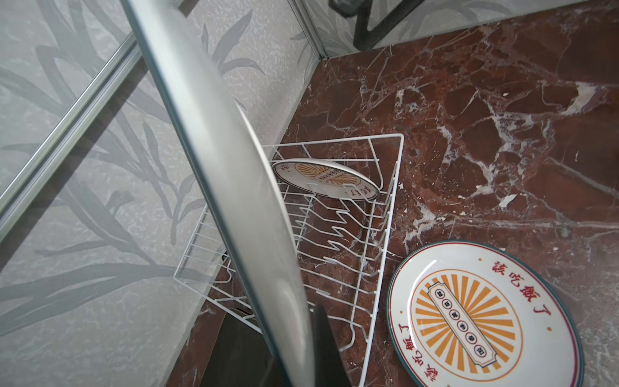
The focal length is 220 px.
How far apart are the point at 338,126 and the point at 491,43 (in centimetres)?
36.0

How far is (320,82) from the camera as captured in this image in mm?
721

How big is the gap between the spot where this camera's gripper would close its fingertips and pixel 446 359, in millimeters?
310

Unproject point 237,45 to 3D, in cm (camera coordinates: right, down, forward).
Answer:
(-19.4, -37.3, 58.8)

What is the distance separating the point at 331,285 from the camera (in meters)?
0.422

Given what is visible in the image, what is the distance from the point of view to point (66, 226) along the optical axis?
1.290 ft

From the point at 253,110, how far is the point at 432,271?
1.943ft

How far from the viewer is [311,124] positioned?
2.148 feet

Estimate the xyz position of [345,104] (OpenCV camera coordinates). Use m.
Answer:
(0.104, -0.235, 0.617)

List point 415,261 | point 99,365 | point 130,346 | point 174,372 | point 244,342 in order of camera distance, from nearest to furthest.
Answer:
point 415,261, point 244,342, point 99,365, point 130,346, point 174,372

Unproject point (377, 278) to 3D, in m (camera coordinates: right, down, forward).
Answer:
(0.122, 0.143, 0.386)

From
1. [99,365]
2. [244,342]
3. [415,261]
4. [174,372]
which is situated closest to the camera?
[415,261]

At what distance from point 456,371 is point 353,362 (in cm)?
14.6

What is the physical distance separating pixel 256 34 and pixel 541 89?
26.08 inches

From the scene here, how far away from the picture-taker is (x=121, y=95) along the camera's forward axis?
1.389 feet

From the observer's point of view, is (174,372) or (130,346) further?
(174,372)

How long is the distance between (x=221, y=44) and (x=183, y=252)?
0.508 meters

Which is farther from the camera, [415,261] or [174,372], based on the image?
[174,372]

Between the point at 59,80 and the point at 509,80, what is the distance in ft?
2.627

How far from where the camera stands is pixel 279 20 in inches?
26.79

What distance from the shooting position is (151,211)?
0.492 m

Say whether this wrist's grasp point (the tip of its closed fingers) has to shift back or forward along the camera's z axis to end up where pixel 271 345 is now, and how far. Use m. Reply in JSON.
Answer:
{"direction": "back", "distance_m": 0.035}

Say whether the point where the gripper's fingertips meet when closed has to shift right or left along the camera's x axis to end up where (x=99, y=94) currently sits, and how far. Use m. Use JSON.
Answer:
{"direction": "left", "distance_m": 0.362}

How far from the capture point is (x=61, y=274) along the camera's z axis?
39.7 cm

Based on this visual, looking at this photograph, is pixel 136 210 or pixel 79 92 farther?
pixel 136 210

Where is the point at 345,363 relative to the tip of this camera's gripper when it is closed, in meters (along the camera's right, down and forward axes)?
(0.062, 0.211, 0.262)

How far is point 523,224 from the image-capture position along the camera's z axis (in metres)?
0.317
